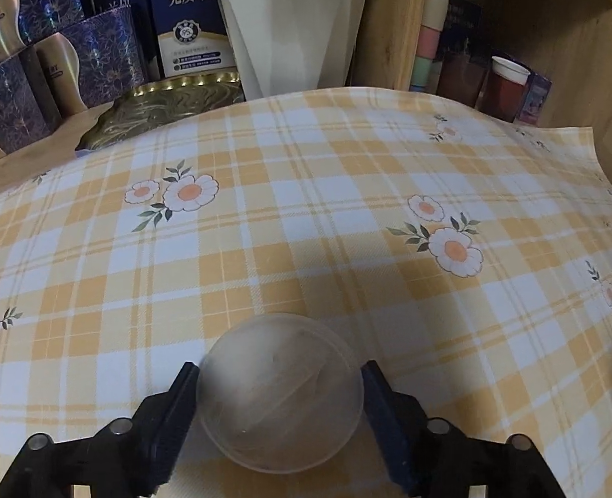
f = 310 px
The photo places the surface at column 455, row 407 at a depth of 0.11 m.
The photo places the surface at column 263, row 154 at a depth of 0.23 m.
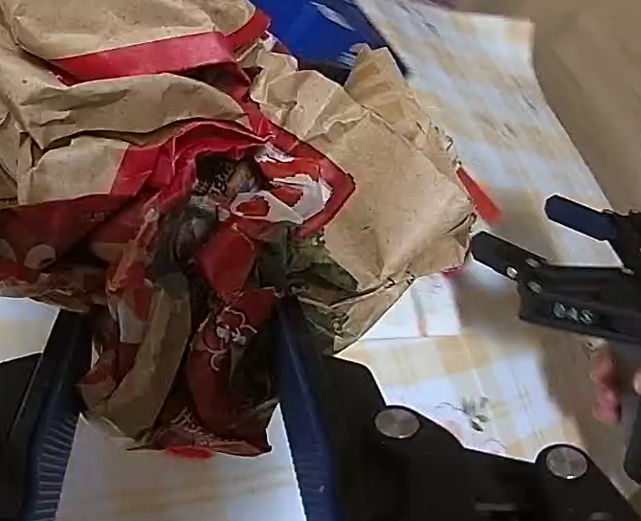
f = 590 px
The photo places the surface at column 16, row 231 at a depth of 0.10 m.
The photo places the surface at column 337, row 305 at a depth of 0.12 m.
